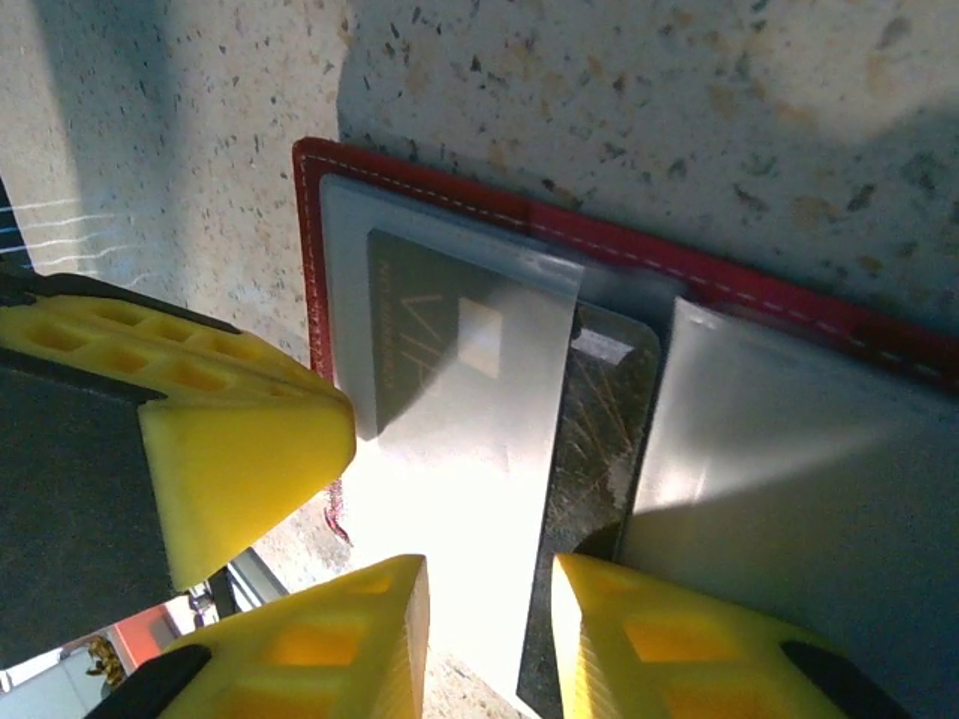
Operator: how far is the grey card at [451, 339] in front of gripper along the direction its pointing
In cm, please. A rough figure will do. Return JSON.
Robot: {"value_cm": 2}
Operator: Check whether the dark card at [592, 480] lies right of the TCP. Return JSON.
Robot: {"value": true}
